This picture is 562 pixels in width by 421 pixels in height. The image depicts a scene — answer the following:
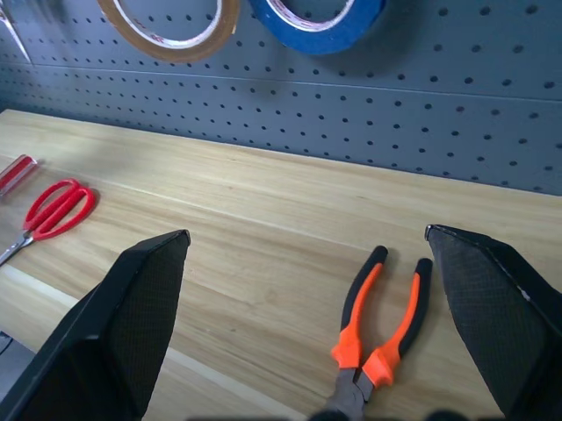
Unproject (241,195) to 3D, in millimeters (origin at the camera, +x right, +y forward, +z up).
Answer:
(-37, 375, 16)

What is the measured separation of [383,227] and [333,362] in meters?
0.13

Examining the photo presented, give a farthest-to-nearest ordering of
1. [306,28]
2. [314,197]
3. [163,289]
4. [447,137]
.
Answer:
1. [314,197]
2. [447,137]
3. [306,28]
4. [163,289]

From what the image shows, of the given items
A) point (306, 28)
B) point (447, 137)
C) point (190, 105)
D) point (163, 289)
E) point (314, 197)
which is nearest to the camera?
point (163, 289)

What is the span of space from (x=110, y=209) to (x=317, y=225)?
243 mm

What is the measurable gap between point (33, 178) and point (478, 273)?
55.2cm

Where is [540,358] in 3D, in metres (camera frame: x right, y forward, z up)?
(0.047, 0.061, -0.027)

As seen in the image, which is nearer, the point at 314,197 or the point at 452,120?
the point at 452,120

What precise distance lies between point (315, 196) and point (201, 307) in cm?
15.3

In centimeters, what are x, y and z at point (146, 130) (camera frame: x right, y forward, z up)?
(-18.9, 50.2, 11.6)

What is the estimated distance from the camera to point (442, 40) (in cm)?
24.0

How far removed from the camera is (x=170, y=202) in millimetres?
390

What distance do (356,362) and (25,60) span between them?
0.59 m

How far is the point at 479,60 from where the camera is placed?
0.24 meters

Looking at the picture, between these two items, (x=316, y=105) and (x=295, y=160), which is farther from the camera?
(x=295, y=160)

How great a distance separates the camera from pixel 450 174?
0.33 m

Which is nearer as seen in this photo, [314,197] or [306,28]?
[306,28]

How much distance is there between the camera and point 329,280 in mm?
292

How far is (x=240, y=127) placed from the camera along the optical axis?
408 millimetres

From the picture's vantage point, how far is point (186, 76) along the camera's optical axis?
1.251ft

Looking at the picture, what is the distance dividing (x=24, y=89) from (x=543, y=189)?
727 millimetres

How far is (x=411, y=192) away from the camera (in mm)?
333

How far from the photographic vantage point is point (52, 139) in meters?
0.53
